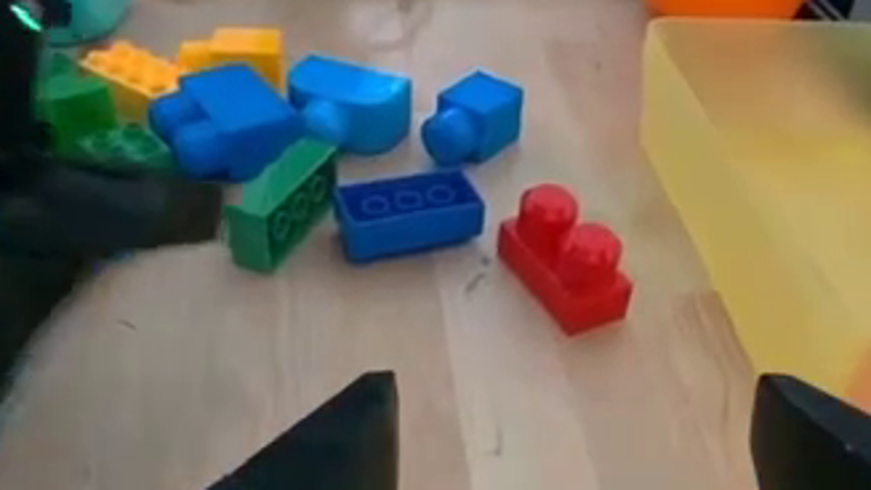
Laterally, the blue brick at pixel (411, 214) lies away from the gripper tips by 51 millimeters left.
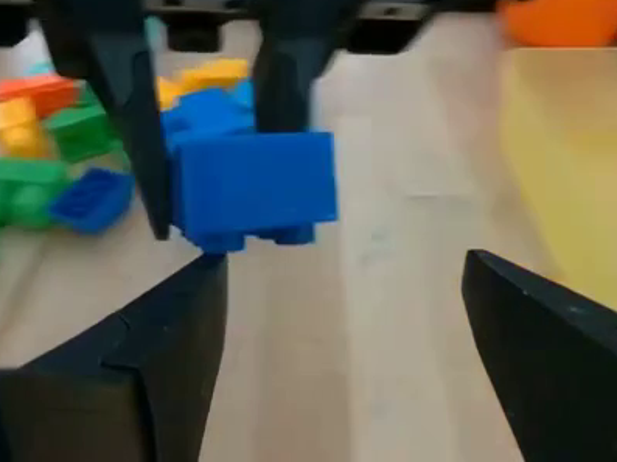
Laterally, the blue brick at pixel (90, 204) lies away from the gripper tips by 142 millimeters left.
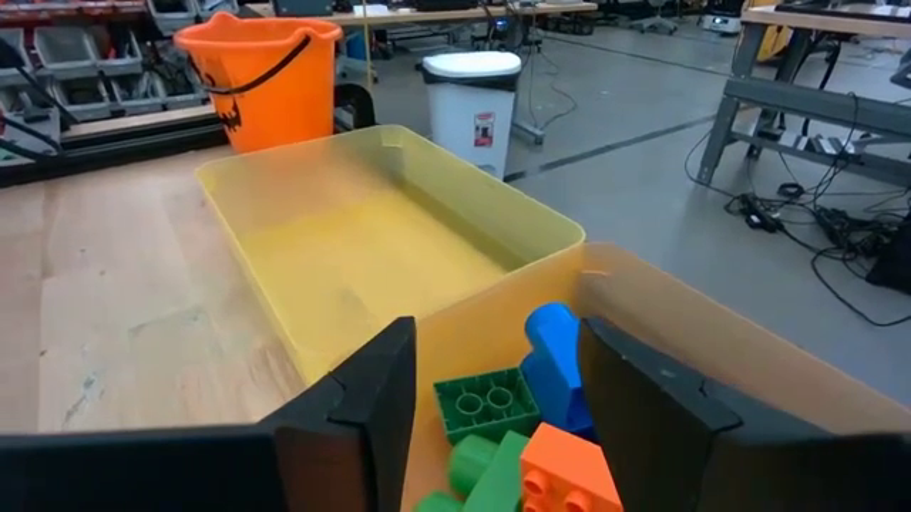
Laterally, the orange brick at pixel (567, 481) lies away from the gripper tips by 28 millimeters right.
